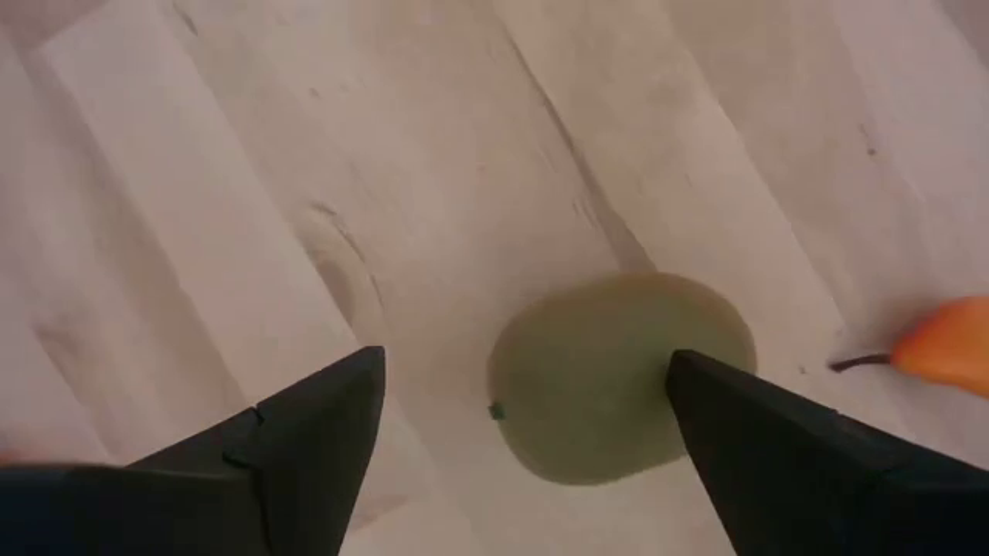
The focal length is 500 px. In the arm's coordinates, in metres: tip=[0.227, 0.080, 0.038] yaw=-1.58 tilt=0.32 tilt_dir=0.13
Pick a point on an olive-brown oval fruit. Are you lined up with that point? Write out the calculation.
Olive-brown oval fruit: at (614, 383)
Spot straight below the gripper: (534, 341)
Error right in the picture ≈ 0.020 m
Error up in the picture ≈ -0.009 m
Picture right, in the arm's axes = (cos(yaw), sin(yaw)) = (cos(-1.58), sin(-1.58)) = (-0.009, -1.000)
Picture up, in the arm's axes = (-sin(yaw), cos(yaw)) = (1.000, -0.009)
Move = error right × picture right + error up × picture up = 0.020 × (-0.009, -1.000) + (-0.009) × (1.000, -0.009) = (-0.009, -0.020) m
Goal = tip + move = (0.227, 0.080) + (-0.009, -0.020) = (0.218, 0.060) m
Length of the move = √((-0.009)² + (-0.020)²) = 0.022 m
Lined up (within 0.02 m)? 0.022 ≥ 0.02, so no
